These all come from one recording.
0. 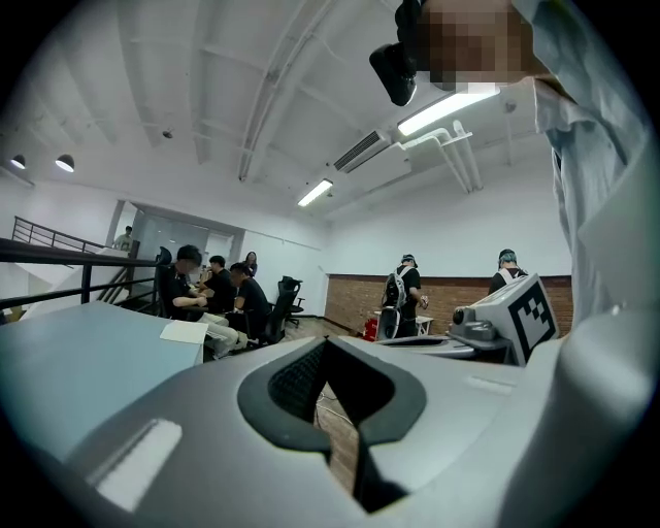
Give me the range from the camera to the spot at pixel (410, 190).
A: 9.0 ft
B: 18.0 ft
A: 9.0 ft
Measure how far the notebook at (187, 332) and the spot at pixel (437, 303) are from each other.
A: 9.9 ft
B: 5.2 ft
A: 9.9 ft
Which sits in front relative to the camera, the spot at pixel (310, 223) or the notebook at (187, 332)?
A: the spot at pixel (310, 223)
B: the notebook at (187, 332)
B: the notebook at (187, 332)
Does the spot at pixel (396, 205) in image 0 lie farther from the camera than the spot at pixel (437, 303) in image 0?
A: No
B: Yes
B: Yes
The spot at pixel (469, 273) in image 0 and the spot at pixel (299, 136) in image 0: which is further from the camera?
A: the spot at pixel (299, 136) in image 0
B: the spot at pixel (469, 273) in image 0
A: the spot at pixel (299, 136) in image 0
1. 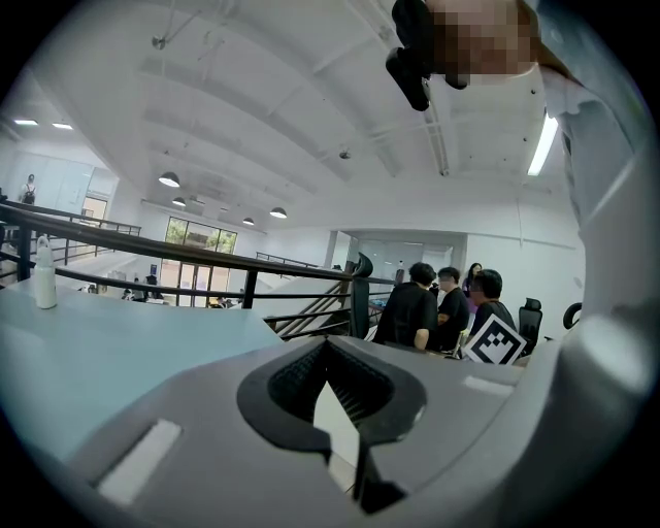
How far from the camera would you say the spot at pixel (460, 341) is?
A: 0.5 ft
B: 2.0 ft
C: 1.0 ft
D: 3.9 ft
D: 3.9 ft
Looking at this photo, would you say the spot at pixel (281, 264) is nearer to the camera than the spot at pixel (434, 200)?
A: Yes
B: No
A: Yes
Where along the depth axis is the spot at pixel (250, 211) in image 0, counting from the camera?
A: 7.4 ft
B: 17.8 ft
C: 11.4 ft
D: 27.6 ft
C: 11.4 ft
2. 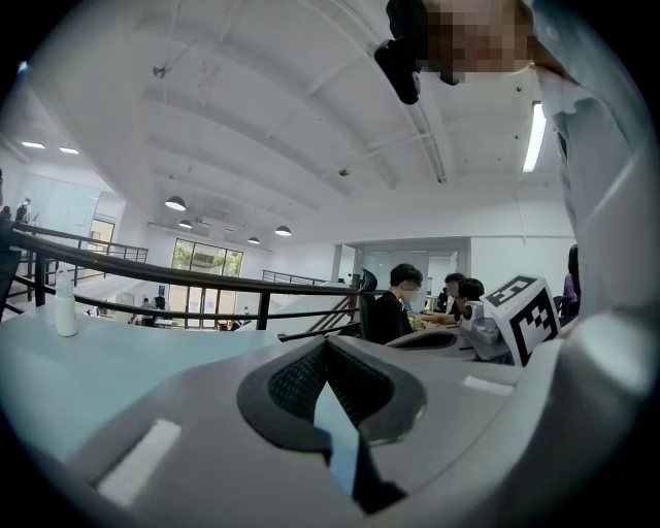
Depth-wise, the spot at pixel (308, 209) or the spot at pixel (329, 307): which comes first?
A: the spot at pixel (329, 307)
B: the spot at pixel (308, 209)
A: the spot at pixel (329, 307)
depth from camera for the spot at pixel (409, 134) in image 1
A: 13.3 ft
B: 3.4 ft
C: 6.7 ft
C: 6.7 ft
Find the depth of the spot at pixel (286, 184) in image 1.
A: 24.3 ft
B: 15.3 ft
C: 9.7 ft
B: 15.3 ft
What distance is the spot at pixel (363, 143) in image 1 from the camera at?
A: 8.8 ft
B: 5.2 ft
A: 8.8 ft
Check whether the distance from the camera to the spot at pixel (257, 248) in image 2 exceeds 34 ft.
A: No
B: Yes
A: No
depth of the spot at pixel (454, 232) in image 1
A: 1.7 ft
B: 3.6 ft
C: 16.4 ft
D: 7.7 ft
D: 7.7 ft
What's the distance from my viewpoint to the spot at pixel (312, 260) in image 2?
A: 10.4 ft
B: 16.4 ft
B: 16.4 ft
